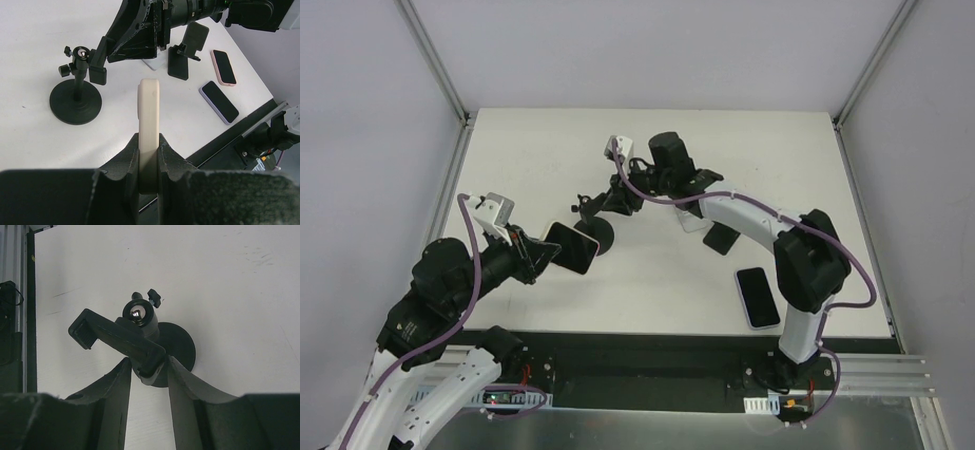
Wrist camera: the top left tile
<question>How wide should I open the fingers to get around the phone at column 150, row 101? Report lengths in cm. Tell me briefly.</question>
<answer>The phone at column 150, row 101: about 1.2cm.</answer>
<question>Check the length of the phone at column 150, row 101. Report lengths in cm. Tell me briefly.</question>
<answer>Probably 6.9cm.</answer>
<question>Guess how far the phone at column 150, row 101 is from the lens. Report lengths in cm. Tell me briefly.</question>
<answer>Looks like 11.3cm.</answer>
